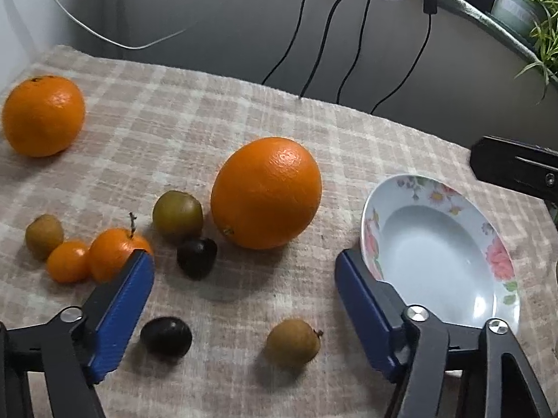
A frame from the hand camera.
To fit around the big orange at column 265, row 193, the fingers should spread 71 millimetres.
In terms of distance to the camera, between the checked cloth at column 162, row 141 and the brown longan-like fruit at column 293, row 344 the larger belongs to the checked cloth.
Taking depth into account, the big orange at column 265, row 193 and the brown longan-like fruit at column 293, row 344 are 81 millimetres apart.
